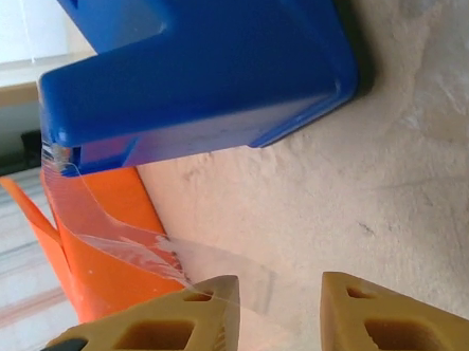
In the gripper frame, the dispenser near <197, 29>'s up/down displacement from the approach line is 6 cm up.
